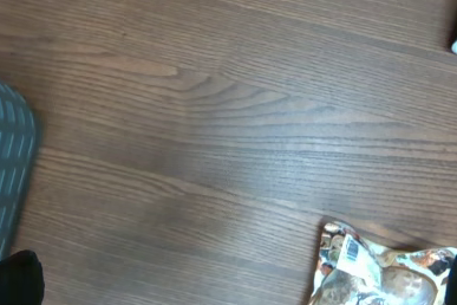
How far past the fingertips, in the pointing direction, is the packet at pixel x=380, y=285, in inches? 9.7 in
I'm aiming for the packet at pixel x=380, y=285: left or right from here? Right
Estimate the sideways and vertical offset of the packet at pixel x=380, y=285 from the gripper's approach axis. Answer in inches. Right: 6.3 in, down: 10.6 in
